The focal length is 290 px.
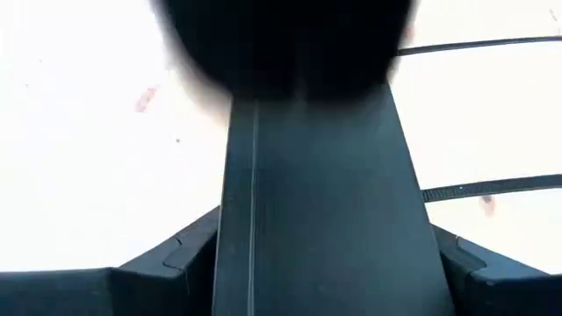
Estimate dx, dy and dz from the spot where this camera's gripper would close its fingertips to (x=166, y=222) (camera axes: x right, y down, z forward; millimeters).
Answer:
(-66, 10, 26)

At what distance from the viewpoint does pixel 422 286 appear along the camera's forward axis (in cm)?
6.4

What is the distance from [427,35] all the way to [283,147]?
18.7 centimetres

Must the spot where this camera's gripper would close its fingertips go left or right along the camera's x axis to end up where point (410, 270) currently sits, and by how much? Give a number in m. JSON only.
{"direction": "right", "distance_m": 0.020}

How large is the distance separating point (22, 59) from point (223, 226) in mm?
242

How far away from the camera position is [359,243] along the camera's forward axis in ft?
0.235

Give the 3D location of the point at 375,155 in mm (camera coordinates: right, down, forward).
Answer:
(28, -2, 88)

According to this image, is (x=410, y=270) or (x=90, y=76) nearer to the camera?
(x=410, y=270)

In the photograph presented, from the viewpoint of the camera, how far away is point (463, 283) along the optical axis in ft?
0.199

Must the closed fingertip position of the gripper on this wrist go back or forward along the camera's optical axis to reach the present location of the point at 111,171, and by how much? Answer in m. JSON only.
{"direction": "forward", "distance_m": 0.044}

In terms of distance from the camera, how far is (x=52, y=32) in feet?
0.749

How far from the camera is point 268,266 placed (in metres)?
0.069

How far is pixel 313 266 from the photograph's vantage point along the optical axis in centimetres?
6.9

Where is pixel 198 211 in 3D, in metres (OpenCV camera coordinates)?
(-0.041, 0.024, 0.138)

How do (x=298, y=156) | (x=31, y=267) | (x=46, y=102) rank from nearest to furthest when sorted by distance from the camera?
(x=298, y=156)
(x=31, y=267)
(x=46, y=102)

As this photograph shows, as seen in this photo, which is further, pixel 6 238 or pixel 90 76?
pixel 90 76

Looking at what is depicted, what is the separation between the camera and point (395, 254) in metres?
0.069

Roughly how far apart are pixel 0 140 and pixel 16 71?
0.219 ft

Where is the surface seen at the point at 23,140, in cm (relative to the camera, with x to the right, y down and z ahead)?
(-15.4, -1.3, 16.7)

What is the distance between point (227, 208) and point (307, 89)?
54 millimetres

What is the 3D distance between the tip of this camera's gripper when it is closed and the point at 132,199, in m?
0.093

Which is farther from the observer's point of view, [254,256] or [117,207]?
[117,207]

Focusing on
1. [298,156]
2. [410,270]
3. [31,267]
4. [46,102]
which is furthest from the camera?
[46,102]

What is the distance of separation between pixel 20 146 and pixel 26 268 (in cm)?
7.9

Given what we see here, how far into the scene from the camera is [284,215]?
76mm

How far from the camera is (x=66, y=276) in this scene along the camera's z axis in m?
0.034

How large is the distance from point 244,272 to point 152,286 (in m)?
0.026
